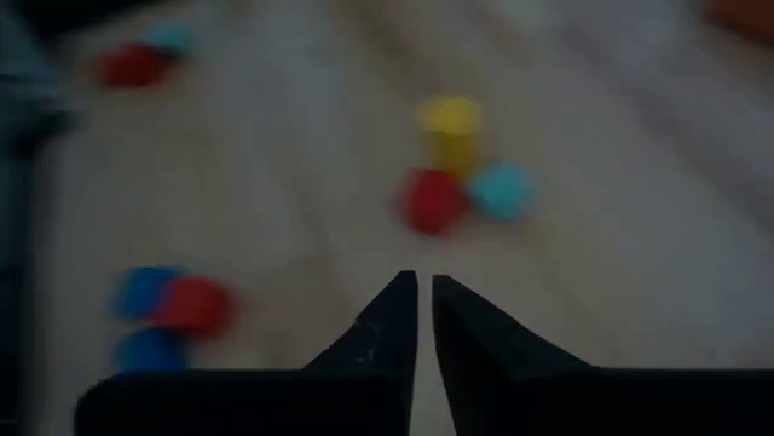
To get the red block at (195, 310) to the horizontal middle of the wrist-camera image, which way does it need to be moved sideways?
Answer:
right
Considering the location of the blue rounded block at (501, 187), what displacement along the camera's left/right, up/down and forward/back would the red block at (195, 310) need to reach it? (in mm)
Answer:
right 186 millimetres, up 74 millimetres, forward 19 millimetres
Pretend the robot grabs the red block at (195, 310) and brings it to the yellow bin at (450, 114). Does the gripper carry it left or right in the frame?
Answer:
right
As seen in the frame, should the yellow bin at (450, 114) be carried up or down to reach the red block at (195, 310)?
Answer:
down
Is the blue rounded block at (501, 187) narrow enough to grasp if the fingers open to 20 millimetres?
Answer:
no
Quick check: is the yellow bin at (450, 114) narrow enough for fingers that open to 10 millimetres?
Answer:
no
